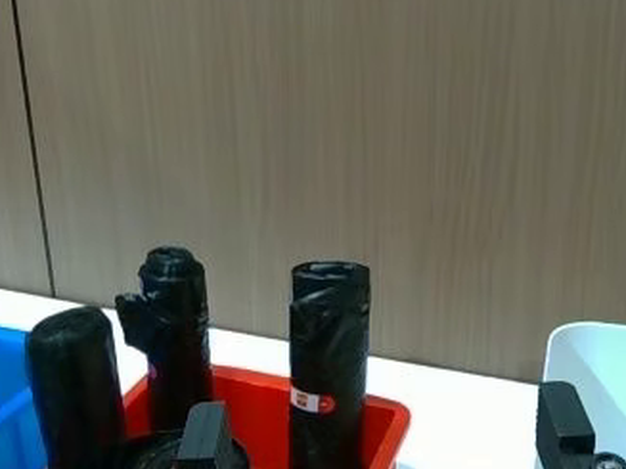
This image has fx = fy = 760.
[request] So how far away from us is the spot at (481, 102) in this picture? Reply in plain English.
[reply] The estimated depth of the spot at (481, 102) from the camera is 54.5 cm.
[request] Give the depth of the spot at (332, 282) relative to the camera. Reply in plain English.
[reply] As far as I can tell, the spot at (332, 282) is 42.0 cm from the camera.
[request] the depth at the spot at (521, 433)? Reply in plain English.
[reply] The distance from the camera to the spot at (521, 433) comes out to 55.5 cm.
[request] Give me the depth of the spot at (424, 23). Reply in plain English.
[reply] The spot at (424, 23) appears at a camera distance of 53.9 cm.
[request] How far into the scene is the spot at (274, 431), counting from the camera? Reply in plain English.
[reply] From where the picture was taken, the spot at (274, 431) is about 50.5 cm away.
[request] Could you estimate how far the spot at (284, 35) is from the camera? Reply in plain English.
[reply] In camera coordinates, the spot at (284, 35) has a depth of 58.3 cm.
